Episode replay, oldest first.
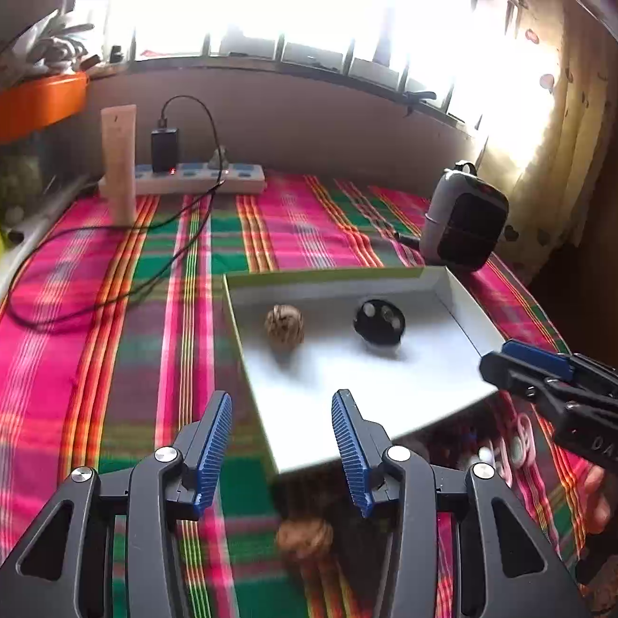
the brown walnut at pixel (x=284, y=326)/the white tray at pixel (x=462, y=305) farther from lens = The white tray.
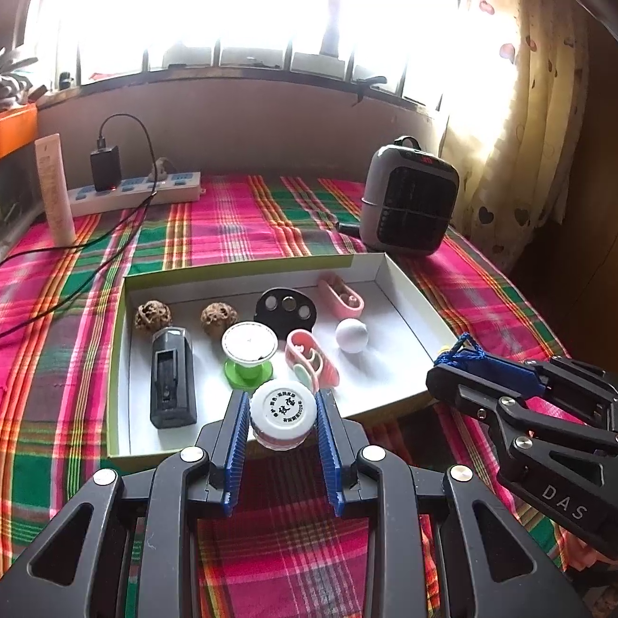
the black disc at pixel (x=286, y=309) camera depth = 21.6cm.
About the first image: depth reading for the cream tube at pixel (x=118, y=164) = 25.1cm.
